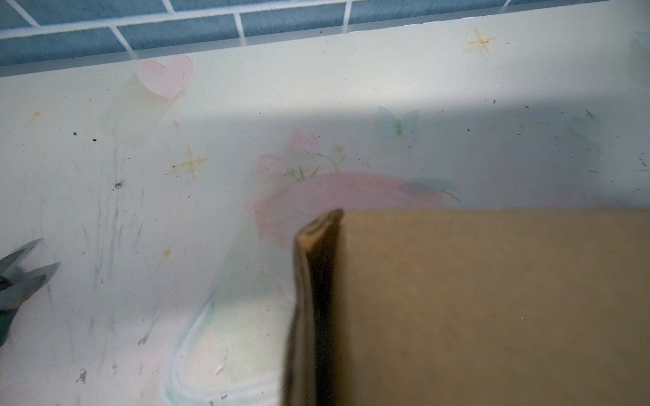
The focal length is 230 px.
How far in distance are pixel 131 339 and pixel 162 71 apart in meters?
0.23

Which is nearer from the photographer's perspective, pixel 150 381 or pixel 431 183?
pixel 150 381

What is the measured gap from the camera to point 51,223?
186 mm

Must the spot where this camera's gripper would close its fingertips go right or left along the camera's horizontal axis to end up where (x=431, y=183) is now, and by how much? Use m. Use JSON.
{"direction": "right", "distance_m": 0.107}

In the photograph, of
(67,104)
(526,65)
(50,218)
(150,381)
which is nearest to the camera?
(150,381)

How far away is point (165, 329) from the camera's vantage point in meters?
0.17

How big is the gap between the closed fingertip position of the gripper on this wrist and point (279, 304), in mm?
88

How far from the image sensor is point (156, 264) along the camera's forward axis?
18.1cm

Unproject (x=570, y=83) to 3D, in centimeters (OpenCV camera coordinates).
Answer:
(27.5, -14.1, 24.8)

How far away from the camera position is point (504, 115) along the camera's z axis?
233mm

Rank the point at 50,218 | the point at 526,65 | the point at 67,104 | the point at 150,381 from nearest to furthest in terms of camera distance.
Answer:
the point at 150,381
the point at 50,218
the point at 67,104
the point at 526,65

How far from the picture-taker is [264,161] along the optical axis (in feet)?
0.68

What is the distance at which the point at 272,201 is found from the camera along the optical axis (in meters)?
0.20

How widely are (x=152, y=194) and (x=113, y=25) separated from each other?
18.2 centimetres

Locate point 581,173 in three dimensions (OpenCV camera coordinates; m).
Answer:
(0.256, -0.044, 0.220)

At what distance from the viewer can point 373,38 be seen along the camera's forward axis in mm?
251

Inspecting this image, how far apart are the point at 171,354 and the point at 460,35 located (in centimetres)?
40.3

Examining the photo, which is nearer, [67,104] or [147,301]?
[147,301]

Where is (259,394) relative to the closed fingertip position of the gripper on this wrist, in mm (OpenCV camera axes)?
(-40, 64, 68)

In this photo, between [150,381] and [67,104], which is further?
[67,104]

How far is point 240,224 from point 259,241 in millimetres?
22

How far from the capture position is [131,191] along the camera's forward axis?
19.5 centimetres

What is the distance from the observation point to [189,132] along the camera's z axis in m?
0.21

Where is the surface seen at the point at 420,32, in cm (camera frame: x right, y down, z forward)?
(11.7, -19.9, 25.6)

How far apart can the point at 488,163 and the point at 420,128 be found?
0.07m

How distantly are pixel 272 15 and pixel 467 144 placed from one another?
0.25 metres

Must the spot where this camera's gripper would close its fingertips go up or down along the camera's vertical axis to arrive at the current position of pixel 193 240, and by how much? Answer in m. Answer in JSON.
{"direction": "up", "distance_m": 0.037}
